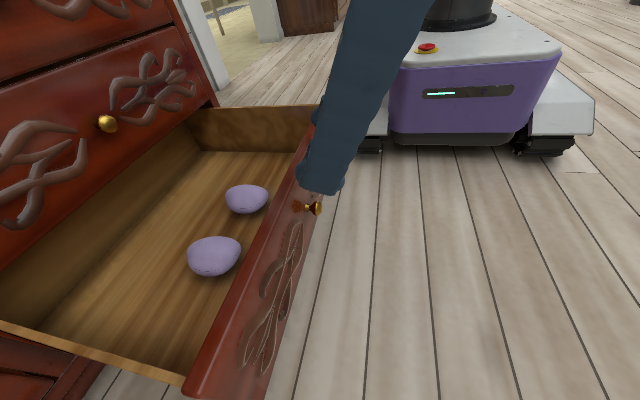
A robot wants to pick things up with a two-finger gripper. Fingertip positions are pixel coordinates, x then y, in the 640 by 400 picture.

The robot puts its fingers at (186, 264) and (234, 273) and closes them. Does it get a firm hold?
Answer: Yes

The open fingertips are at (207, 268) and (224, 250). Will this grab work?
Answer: No

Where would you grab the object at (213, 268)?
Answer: [[196, 283], [233, 238]]

